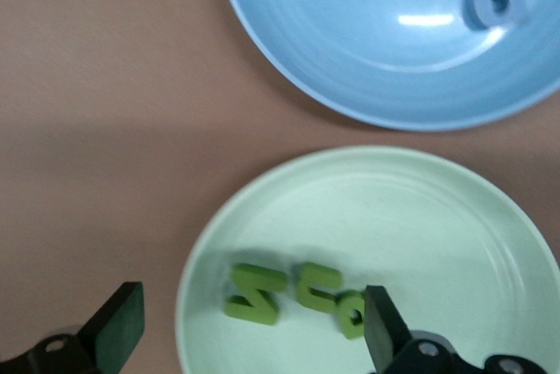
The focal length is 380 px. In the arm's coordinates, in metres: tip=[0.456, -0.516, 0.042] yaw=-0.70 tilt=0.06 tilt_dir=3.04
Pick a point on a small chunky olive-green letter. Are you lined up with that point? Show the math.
Small chunky olive-green letter: pixel (257, 307)
Where the gripper would land: (264, 262)
Error right in the image ≈ -0.004 m
Error up in the image ≈ -0.023 m
Image right, in the arm's axes = (cos(yaw), sin(yaw)) = (cos(-0.70), sin(-0.70)) = (0.765, -0.644)
Image up, in the arm's axes = (-sin(yaw), cos(yaw)) = (0.644, 0.765)
Move = error right · image right + error up · image up = -0.004 · (0.765, -0.644) + (-0.023) · (0.644, 0.765) = (-0.018, -0.015) m
Goal = tip + move = (0.456, -0.516) + (-0.018, -0.015) = (0.438, -0.531) m
Distance to move = √((-0.018)² + (-0.015)²) = 0.023 m
Lined up (within 0.02 m)? 0.023 ≥ 0.02, so no
